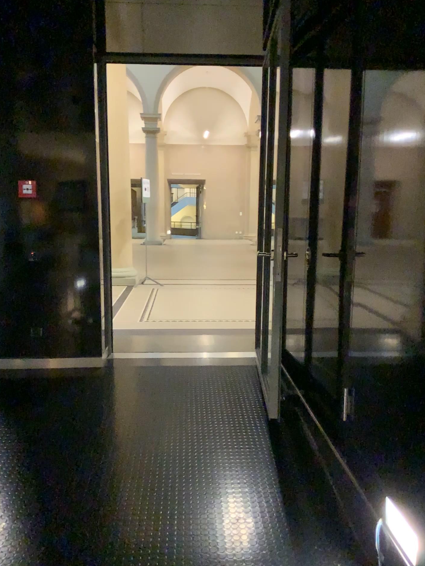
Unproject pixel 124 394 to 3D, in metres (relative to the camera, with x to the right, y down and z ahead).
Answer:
(-0.65, 0.82, 3.50)

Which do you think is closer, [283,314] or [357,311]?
[357,311]

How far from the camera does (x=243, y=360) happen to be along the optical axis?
4.28 metres

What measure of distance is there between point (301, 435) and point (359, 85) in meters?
1.99

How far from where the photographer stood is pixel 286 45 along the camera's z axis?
266cm

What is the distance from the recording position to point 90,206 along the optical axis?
3825 mm

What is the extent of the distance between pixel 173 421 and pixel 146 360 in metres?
1.23

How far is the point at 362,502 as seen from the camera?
2072 mm

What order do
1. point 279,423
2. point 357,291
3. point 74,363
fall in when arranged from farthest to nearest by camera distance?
point 74,363 → point 279,423 → point 357,291

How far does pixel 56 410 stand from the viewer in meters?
3.17

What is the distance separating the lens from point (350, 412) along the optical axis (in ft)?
7.41

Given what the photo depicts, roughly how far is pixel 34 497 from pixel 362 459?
5.22ft

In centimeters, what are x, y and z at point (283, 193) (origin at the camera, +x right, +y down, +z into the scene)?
(42, -53, 281)

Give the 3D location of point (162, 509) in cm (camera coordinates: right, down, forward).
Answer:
(-24, 108, 228)

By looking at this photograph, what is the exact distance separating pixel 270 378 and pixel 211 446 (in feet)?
2.48

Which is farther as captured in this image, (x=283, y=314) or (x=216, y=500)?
(x=283, y=314)

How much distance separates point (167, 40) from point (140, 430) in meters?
3.23

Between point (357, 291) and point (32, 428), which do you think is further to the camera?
point (32, 428)

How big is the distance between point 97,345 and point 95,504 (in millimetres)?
1837

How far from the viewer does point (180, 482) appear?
248cm

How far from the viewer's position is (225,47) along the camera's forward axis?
4.02 meters

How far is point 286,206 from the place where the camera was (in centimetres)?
284

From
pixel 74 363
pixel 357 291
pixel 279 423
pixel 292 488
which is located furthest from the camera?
pixel 74 363
